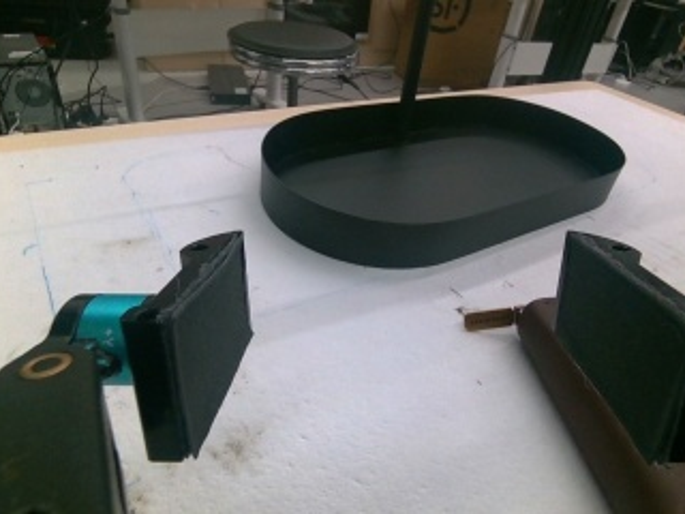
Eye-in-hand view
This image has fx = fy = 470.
**Question:** Checking: how far is the spot at pixel (484, 67) from my camera right now? Use mm. Use a full sentence.
**Answer:** The depth of the spot at pixel (484, 67) is 2445 millimeters.

**Question:** What's nearer the camera in this picture, the spot at pixel (392, 65) or the spot at pixel (480, 420)? Use a full sentence.
**Answer:** Of the spot at pixel (392, 65) and the spot at pixel (480, 420), the shallower in depth is the spot at pixel (480, 420).

**Question:** Is a brown leather pouch visible?
**Answer:** Yes.

